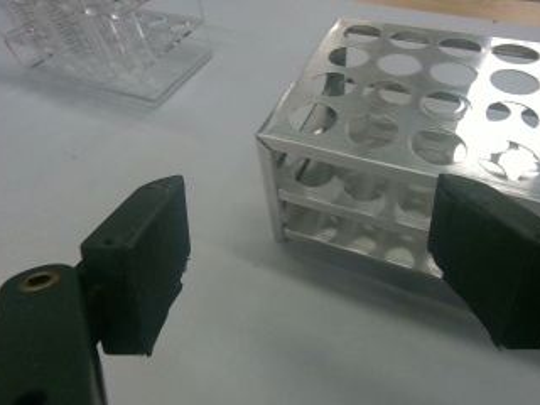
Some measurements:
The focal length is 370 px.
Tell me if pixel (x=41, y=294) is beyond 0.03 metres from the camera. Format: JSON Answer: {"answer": true}
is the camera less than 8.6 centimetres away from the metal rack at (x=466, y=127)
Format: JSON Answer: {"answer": false}
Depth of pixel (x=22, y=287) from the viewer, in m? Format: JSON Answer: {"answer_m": 0.067}
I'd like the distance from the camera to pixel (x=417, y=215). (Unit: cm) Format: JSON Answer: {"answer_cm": 14.7}
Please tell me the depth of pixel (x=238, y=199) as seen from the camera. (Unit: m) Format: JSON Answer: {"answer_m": 0.217}
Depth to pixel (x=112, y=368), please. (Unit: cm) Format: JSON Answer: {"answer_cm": 16.3}
